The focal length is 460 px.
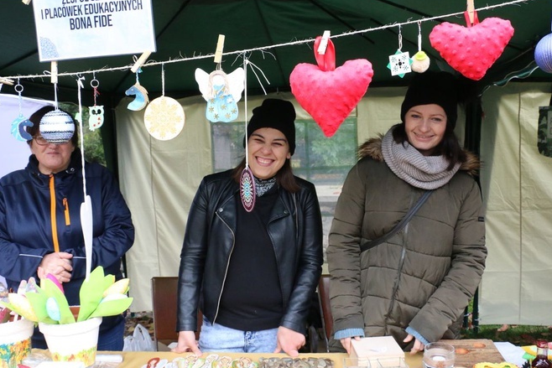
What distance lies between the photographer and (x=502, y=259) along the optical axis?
3.68 metres

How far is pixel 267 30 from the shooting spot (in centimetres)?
285

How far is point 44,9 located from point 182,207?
105 inches

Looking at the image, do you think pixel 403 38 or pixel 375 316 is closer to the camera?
pixel 375 316

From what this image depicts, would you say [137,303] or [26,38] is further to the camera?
[137,303]

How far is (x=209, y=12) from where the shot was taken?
2.57m

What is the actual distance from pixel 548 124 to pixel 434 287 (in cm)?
222

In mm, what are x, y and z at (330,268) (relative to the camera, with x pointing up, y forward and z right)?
(-333, 1798, 216)

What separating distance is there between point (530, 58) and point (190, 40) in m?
1.94

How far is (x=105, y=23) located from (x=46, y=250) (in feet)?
3.50

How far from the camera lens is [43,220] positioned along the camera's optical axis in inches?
80.9

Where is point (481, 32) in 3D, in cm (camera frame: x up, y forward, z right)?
(40, 122, 55)

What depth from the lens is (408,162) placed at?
1758 mm

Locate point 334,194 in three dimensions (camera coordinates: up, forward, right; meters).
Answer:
(-0.09, 3.90, 0.50)

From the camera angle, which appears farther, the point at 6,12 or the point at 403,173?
the point at 6,12

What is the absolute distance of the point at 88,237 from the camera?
4.48 ft

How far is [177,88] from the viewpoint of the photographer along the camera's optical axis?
3729 mm

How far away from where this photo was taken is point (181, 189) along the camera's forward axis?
397 centimetres

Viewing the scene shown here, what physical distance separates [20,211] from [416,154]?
67.8 inches

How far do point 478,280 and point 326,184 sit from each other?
229 cm

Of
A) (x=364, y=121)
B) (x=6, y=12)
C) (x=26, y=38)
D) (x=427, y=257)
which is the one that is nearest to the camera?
(x=427, y=257)

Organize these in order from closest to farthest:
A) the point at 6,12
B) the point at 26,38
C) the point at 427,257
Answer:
the point at 427,257
the point at 6,12
the point at 26,38

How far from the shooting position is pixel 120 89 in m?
3.77
